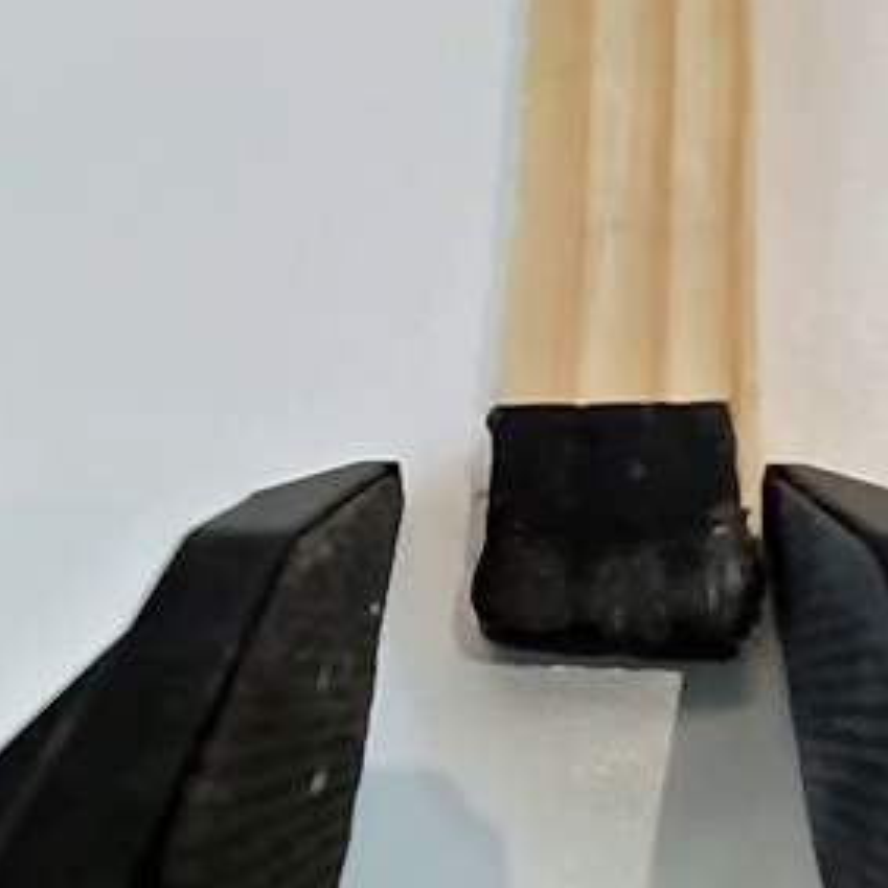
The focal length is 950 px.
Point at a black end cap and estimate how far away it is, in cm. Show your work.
Location: (616, 534)
Edges: (484, 531), (748, 531)
Size in pixels = 748 − 484 = 264 px
Physical size ≈ 2.6 cm
Depth = focal length × physical size ÷ size in pixels = 950 × 2.6 ÷ 264 = 9.4 cm
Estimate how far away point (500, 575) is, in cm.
9.4
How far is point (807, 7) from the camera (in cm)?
13.3
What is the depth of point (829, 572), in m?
0.078
